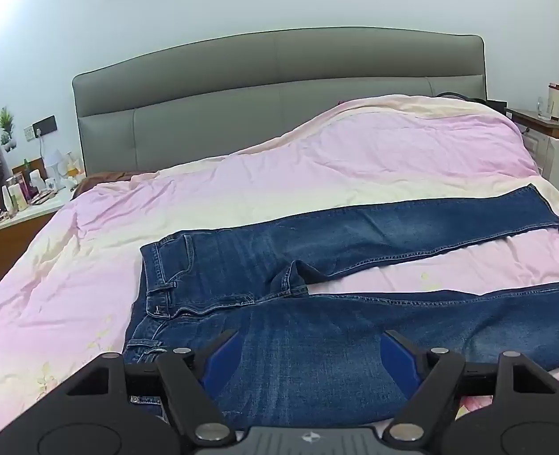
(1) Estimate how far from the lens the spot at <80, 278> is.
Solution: Around 62.5 cm
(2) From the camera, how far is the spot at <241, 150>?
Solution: Around 119.3 cm
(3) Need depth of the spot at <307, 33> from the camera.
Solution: Around 114.0 cm
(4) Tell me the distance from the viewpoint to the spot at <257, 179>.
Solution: Around 92.3 cm
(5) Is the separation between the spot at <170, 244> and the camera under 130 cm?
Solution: Yes
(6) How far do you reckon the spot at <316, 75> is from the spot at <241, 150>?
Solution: Around 41.5 cm
